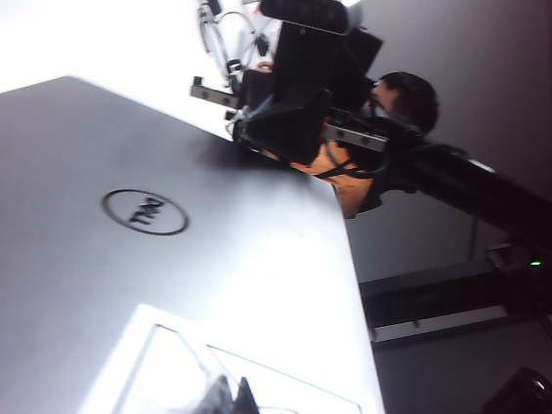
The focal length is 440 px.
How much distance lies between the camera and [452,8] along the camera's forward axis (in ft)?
10.915

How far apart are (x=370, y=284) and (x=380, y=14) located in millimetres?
3181

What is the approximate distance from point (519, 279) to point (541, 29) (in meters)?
3.734

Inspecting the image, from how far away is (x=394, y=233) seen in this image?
11.113 ft

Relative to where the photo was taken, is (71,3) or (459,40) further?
(459,40)

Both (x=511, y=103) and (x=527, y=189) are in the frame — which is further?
(x=511, y=103)

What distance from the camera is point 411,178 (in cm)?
46.5

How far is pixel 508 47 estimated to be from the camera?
3.489 m

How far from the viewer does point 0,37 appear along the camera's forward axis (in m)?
0.298

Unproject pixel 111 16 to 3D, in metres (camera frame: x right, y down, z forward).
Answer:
(-0.178, -0.207, 0.488)

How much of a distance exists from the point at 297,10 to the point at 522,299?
1.320 ft

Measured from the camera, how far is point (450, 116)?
144.57 inches

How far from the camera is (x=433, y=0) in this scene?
129.54 inches

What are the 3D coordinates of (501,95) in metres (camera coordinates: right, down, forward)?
(1.824, -0.904, 3.636)

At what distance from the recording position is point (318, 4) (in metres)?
0.317

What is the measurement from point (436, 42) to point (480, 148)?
992 mm

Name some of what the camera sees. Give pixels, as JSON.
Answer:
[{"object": "round Dell logo", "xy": [145, 212]}, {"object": "white-red sticker", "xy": [276, 401]}]

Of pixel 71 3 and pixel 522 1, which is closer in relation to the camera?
pixel 71 3
